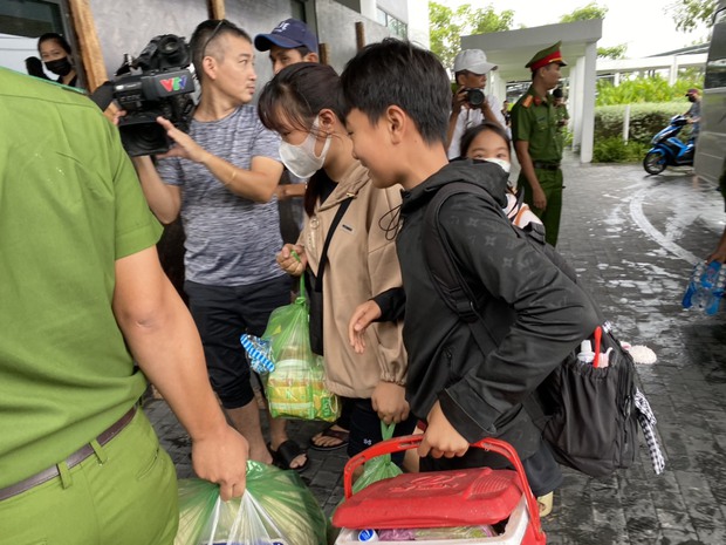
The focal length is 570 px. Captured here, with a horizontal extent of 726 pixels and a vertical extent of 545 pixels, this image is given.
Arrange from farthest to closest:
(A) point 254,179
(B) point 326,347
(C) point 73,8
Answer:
(C) point 73,8 > (A) point 254,179 > (B) point 326,347

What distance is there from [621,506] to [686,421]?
34.6 inches

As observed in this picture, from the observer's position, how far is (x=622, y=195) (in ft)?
33.3

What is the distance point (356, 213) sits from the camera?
1.88m

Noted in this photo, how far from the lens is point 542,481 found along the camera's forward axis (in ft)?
5.44

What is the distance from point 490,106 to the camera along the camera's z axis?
15.3 feet

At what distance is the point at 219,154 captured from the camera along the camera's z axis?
2.50m

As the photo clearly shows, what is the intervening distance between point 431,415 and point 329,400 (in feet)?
2.91

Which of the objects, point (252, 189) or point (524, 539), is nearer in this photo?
point (524, 539)

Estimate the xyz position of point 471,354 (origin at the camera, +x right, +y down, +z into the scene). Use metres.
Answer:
(0.27, 0.20, 1.40)

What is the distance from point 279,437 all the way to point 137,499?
76.8 inches

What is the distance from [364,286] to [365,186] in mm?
332

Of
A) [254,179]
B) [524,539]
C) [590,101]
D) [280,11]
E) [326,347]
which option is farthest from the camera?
[590,101]

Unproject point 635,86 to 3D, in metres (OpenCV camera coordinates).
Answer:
(9.71, -6.64, 20.34)

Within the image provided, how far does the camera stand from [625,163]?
14867mm

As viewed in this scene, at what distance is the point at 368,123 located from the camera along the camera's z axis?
150cm

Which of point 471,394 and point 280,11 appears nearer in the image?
point 471,394

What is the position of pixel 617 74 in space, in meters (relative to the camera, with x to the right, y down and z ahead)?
(12.55, -9.75, 28.11)

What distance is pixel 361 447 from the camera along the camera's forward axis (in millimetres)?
2062

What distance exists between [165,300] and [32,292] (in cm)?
30

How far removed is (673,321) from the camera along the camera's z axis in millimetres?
4348

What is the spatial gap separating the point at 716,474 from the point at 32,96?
3.02 m

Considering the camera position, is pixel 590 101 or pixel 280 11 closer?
pixel 280 11
